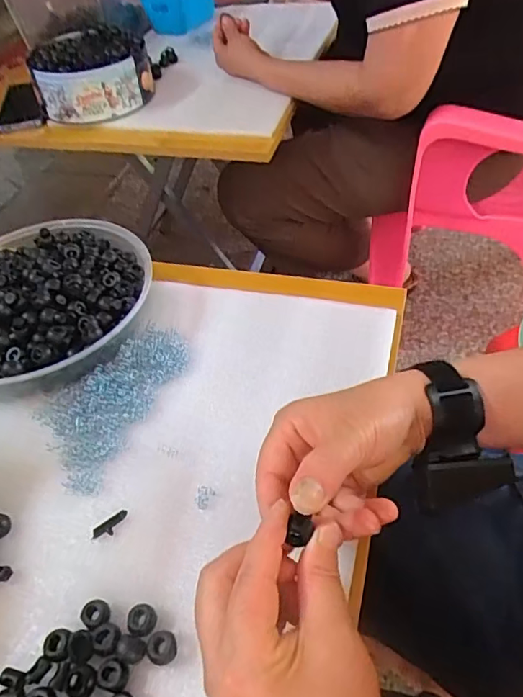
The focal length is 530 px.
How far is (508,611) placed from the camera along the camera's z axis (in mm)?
381

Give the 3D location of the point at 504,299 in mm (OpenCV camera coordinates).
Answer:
(512, -102, 1122)

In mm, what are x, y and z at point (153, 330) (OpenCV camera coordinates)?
(-100, -16, 492)

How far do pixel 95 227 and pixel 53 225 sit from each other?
1.71 inches

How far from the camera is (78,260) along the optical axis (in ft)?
1.666

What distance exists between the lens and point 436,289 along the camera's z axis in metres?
1.169

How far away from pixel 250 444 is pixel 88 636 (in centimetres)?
16.5

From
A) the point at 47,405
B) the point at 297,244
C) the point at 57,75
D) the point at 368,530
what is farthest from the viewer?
the point at 297,244

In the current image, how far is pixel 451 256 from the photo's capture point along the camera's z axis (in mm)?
1229

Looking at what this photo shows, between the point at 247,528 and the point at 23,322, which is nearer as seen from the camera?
the point at 247,528

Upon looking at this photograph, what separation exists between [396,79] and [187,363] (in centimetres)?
48.8

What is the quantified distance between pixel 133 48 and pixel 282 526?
0.765 meters

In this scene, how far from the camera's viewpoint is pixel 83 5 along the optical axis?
1.000 m

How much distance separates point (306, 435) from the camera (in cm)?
32.8

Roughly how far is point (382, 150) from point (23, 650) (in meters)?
0.743

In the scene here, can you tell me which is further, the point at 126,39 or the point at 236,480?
the point at 126,39

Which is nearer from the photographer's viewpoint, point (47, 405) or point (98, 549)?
point (98, 549)

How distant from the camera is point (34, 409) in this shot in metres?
0.449

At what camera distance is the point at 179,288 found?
21.18 inches

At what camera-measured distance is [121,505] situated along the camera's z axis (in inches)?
15.17

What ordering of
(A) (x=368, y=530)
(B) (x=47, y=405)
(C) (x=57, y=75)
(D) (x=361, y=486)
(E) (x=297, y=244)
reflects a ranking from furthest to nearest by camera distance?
(E) (x=297, y=244), (C) (x=57, y=75), (B) (x=47, y=405), (D) (x=361, y=486), (A) (x=368, y=530)

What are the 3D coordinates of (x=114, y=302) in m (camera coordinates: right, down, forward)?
(-0.132, -0.042, 0.479)

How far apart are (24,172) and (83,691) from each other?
159.2cm
